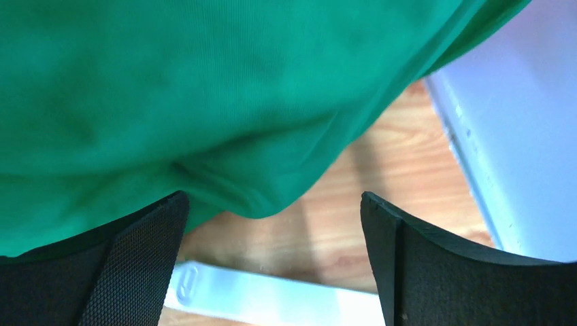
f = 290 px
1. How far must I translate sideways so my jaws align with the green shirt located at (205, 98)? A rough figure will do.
My estimate is 0.02 m to the left.
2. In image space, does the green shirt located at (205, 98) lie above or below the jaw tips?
In the image, the green shirt located at (205, 98) is above the jaw tips.
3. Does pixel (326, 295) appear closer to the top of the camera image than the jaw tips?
No.
